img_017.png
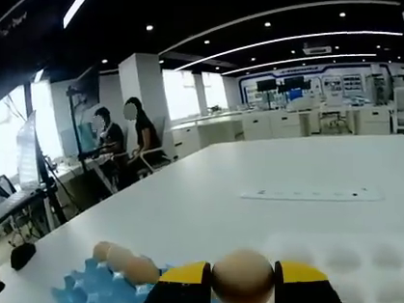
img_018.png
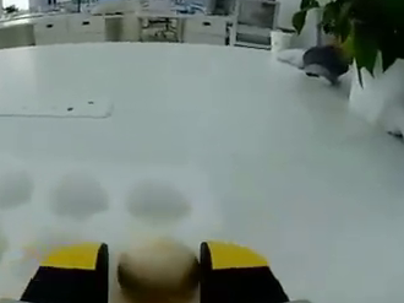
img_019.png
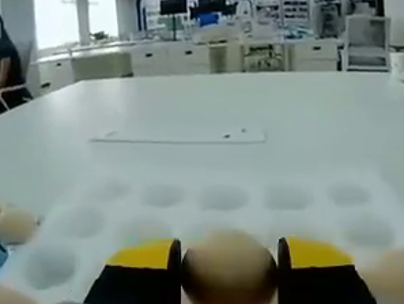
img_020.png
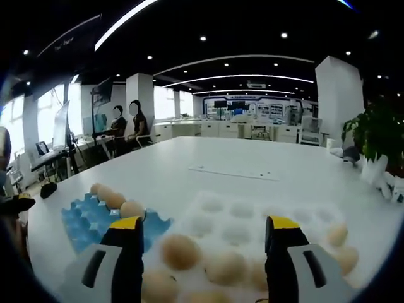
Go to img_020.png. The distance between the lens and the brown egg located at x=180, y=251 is 11 cm.
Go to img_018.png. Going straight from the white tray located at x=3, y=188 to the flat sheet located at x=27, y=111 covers 23 cm.
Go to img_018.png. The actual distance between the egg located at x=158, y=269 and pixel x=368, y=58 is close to 41 cm.
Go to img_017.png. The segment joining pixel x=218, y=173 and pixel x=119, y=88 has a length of 543 cm.
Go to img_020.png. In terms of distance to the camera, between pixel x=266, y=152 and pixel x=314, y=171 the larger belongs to pixel x=266, y=152.
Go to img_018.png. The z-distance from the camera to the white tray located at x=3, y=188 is 15 cm.
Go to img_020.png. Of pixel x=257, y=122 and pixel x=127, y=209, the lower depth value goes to pixel x=127, y=209.
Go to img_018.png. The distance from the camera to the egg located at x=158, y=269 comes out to 10 cm.
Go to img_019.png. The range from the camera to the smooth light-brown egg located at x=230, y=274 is 10 cm.
